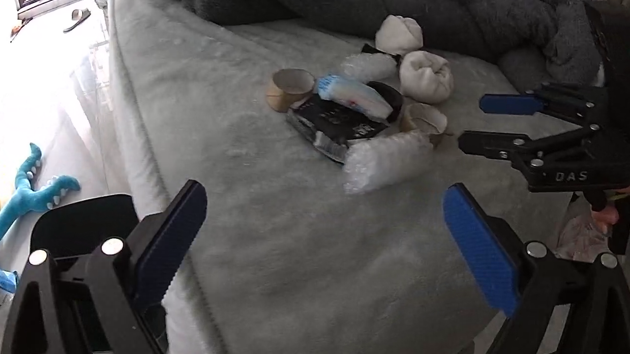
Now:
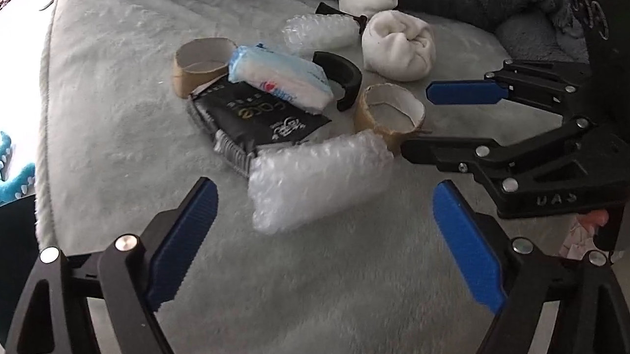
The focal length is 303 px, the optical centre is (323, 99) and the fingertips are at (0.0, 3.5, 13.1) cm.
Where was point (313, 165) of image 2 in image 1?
[390, 148]
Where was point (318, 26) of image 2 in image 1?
[369, 62]
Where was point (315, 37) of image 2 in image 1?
[367, 71]
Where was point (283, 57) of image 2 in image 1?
[357, 84]
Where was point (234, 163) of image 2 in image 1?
[331, 152]
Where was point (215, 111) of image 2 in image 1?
[313, 119]
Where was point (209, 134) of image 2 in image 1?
[309, 135]
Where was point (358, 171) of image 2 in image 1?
[415, 153]
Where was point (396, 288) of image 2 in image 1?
[439, 230]
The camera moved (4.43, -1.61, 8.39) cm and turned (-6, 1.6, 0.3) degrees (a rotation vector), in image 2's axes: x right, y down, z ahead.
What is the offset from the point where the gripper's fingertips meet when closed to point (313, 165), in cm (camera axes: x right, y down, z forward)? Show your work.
In image 1: (390, 148)
Lens distortion: small
With the camera's turn undone = (390, 148) rotated by (6, -1.6, -0.3) degrees = (381, 115)
Shift in x = 381 - 313 = 68 px
Pixels from centre = 381 - 323 = 58 px
Depth = (focal length * move right - pixels from centre * move ahead) / shift = (303 * 4.43 - 58 * 8.39) / 68 = (1342.29 - 486.62) / 68 = 855.67 / 68 = 12.6 cm
Right of the camera = (x - centre x) * depth / focal length = (313 - 323) * 12.6 / 303 = -0.4 cm
Down from the camera = (y - centre y) * depth / focal length = (165 - 99) * 12.6 / 303 = 2.7 cm
From the fingertips = (right, down, depth) - fingertips = (-0.4, 2.7, 12.6) - (0.0, 3.5, 13.1) = (-0.4, -0.8, -0.5) cm
Between the fingers? yes
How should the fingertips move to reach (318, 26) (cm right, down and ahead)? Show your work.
In image 1: (369, 62)
Lens distortion: small
With the camera's turn undone = (369, 62) rotated by (6, -1.6, -0.3) degrees = (361, 29)
Shift in x = 361 - 318 = 43 px
Pixels from centre = 361 - 323 = 38 px
Depth = (focal length * move right - pixels from centre * move ahead) / shift = (303 * 4.43 - 38 * 8.39) / 43 = (1342.29 - 318.82) / 43 = 1023.47 / 43 = 23.8 cm
Right of the camera = (x - centre x) * depth / focal length = (318 - 323) * 23.8 / 303 = -0.4 cm
Down from the camera = (y - centre y) * depth / focal length = (26 - 99) * 23.8 / 303 = -5.7 cm
From the fingertips = (right, down, depth) - fingertips = (-0.4, -5.7, 23.8) - (0.0, 3.5, 13.1) = (-0.4, -9.2, 10.7) cm
Between the fingers? no
